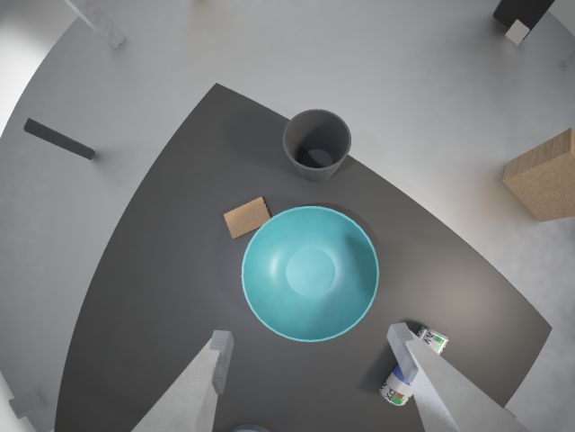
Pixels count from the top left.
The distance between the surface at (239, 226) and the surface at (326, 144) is 186 mm.
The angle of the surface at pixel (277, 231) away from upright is 37°.
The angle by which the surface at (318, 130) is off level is 83°.
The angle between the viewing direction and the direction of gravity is 10°.
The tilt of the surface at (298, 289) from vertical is 89°.
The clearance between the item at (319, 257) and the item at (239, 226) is 24 mm.
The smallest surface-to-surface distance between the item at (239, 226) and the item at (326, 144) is 70 mm.
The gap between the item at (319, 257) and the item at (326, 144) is 40 mm.
